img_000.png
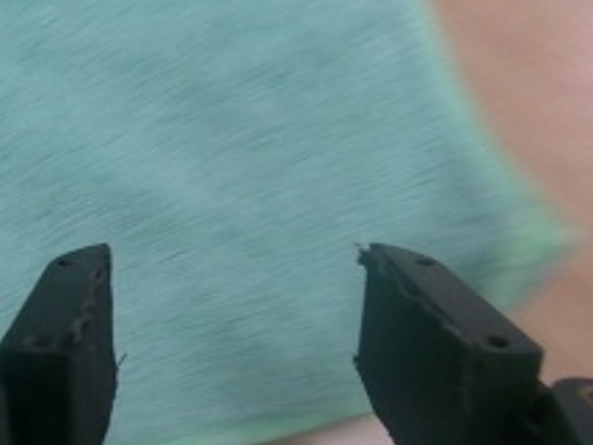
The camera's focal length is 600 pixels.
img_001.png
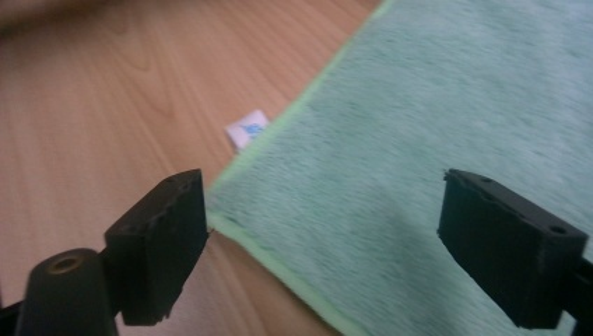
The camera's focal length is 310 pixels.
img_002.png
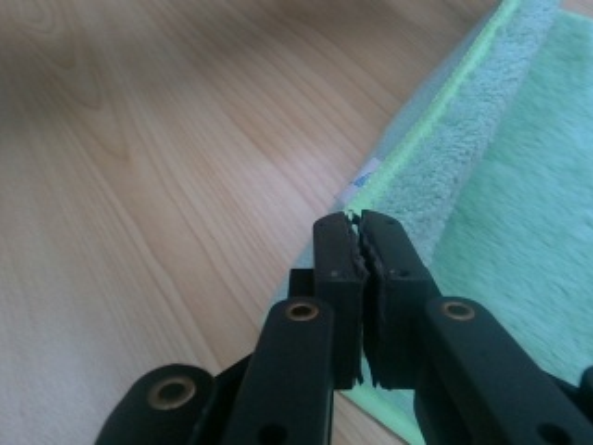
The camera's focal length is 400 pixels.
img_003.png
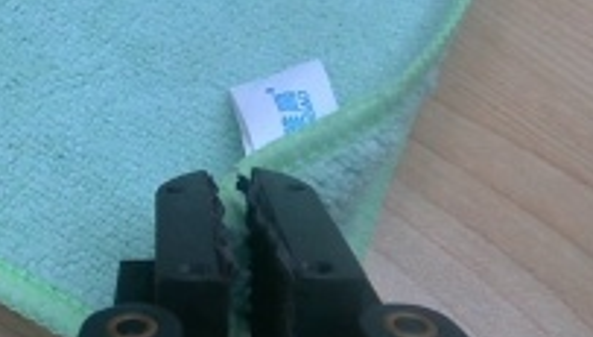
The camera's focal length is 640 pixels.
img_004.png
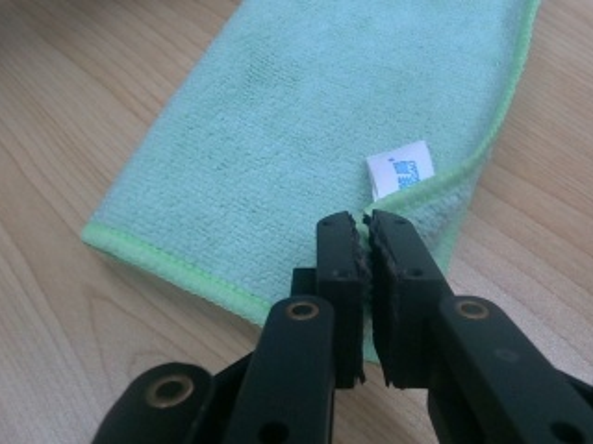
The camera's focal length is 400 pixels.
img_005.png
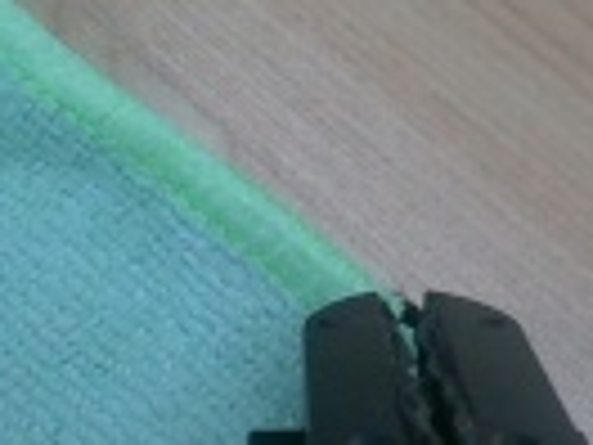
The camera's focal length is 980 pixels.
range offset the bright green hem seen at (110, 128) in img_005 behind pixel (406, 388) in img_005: 27mm.
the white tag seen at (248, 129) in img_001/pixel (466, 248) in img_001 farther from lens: The white tag seen at (248, 129) in img_001.
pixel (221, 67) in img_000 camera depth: 181mm.
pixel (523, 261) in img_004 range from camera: 125mm.
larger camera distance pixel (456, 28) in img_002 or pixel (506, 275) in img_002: Pixel (456, 28) in img_002.
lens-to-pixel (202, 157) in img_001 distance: 149mm.
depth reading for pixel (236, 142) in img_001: 150mm.
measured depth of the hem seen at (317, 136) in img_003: 126mm.
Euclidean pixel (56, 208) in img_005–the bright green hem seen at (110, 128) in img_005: 12mm.
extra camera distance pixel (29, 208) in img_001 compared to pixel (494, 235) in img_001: 74mm.
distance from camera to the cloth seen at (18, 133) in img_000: 160mm.
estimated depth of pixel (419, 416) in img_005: 82mm.
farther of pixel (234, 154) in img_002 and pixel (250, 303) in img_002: Pixel (234, 154) in img_002.
